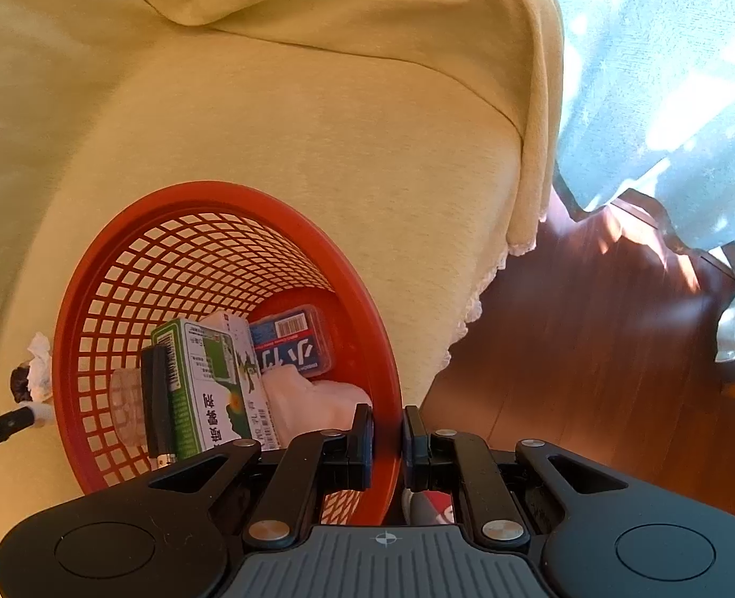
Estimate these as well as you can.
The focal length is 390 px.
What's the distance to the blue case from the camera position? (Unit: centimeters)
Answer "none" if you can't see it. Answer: 30.8 cm from the camera.
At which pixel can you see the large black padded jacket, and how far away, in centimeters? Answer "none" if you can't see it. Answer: none
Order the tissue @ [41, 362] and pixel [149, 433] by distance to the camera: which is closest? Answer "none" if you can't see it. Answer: Pixel [149, 433] is closer.
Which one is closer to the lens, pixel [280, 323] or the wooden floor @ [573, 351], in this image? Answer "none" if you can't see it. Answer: Closer: pixel [280, 323]
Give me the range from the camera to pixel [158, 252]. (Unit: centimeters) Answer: Looks like 19.5 cm.
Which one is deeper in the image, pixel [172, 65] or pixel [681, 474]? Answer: That would be pixel [681, 474].
